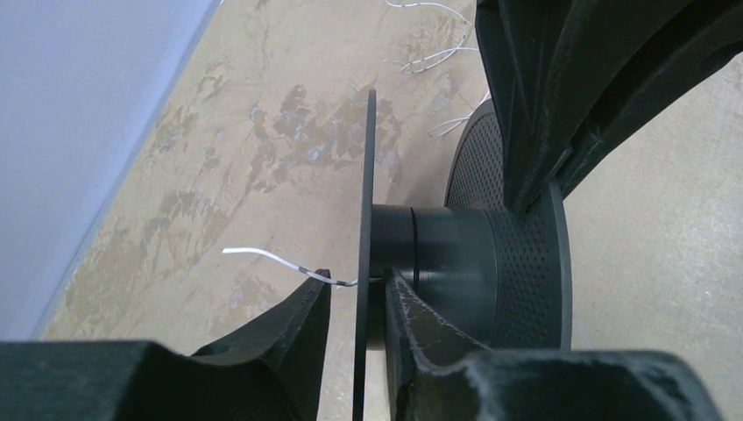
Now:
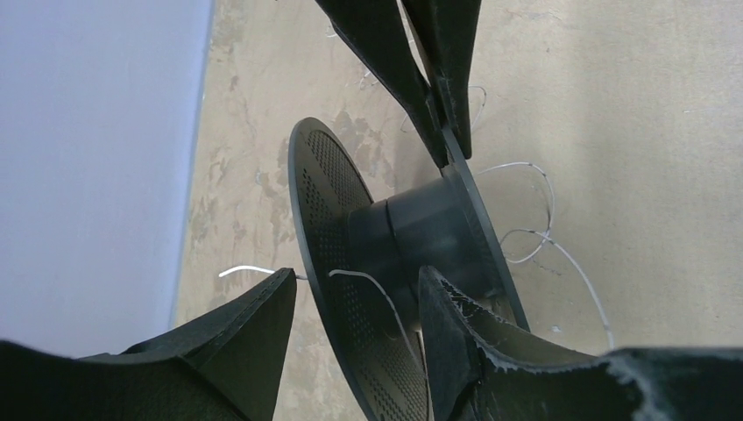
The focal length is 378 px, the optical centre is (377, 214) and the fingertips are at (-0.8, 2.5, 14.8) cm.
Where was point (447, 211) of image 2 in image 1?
[480, 246]
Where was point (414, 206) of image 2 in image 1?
[443, 223]
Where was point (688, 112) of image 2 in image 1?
[695, 230]
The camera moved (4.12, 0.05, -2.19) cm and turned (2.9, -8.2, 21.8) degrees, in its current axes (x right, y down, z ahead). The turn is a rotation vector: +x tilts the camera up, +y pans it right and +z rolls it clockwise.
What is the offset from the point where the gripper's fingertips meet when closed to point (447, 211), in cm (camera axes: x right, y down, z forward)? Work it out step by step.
Match in image 1: (480, 246)
Lens distortion: small
Corrected for the turn = (480, 246) rotated by (-2.9, 8.2, -21.8) degrees = (549, 214)
Shift in x = 549 - 447 = 102 px
Pixels from centre = 549 - 377 = 172 px
Depth = (focal length * move right - pixels from centre * move ahead) / shift = (378 * 4.12 - 172 * (-2.19)) / 102 = (1557.36 - (-376.68)) / 102 = 1934.04 / 102 = 19.0 cm
Right of the camera = (x - centre x) * depth / focal length = (447 - 377) * 19.0 / 378 = 3.5 cm
Down from the camera = (y - centre y) * depth / focal length = (211 - 214) * 19.0 / 378 = -0.2 cm
Offset = (right, down, depth) - fingertips = (3.5, -0.2, 19.0) - (-0.8, 2.5, 14.8) = (4.3, -2.7, 4.2) cm
Between the fingers? no
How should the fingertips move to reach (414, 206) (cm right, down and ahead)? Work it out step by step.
Match in image 1: (443, 223)
Lens distortion: small
Corrected for the turn = (443, 223) rotated by (-2.9, 8.2, -21.8) degrees = (502, 206)
Shift in x = 502 - 414 = 88 px
Pixels from centre = 502 - 377 = 125 px
Depth = (focal length * move right - pixels from centre * move ahead) / shift = (378 * 4.12 - 125 * (-2.19)) / 88 = (1557.36 - (-273.75)) / 88 = 1831.11 / 88 = 20.8 cm
Right of the camera = (x - centre x) * depth / focal length = (414 - 377) * 20.8 / 378 = 2.0 cm
Down from the camera = (y - centre y) * depth / focal length = (206 - 214) * 20.8 / 378 = -0.4 cm
Offset = (right, down, depth) - fingertips = (2.0, -0.4, 20.8) - (-0.8, 2.5, 14.8) = (2.8, -2.9, 6.0) cm
Between the fingers? no
